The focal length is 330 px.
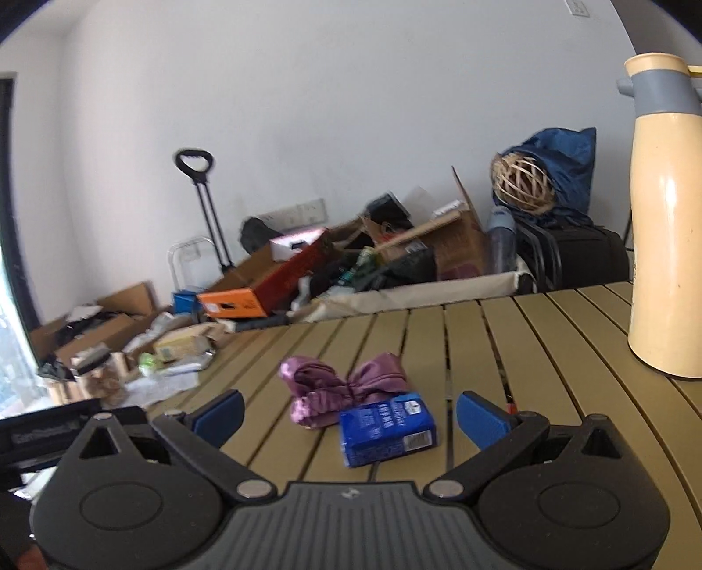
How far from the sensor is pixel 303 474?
0.25 m

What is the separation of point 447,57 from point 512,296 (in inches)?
34.07

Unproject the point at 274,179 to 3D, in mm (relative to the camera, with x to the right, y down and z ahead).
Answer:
(-287, -499, 1097)

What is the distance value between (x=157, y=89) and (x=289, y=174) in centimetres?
83.3

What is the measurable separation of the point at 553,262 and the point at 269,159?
1.00m

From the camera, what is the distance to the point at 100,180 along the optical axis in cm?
123.0

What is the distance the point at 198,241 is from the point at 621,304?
141.7 cm

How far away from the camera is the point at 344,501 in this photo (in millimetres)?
52

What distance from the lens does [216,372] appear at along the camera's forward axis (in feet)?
1.65

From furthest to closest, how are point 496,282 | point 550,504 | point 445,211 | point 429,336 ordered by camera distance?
point 445,211 → point 496,282 → point 429,336 → point 550,504

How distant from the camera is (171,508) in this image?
4.5cm

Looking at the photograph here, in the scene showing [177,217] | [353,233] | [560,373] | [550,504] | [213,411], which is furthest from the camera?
[177,217]

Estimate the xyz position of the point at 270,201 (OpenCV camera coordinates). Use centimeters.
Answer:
(-30.4, -42.3, 113.3)

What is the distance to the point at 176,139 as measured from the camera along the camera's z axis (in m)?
1.09

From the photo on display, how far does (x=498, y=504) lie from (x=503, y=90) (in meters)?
1.17

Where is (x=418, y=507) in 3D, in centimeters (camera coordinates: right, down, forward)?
(1.2, 3.4, 5.0)

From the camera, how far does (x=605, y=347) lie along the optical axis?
0.29 meters

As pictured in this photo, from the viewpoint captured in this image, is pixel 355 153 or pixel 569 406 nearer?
pixel 569 406

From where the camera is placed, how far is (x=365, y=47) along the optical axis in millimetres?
838

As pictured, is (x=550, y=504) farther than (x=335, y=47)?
No

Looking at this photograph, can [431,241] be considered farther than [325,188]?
No

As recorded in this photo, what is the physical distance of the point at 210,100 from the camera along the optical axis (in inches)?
39.45

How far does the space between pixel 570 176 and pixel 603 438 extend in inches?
35.97
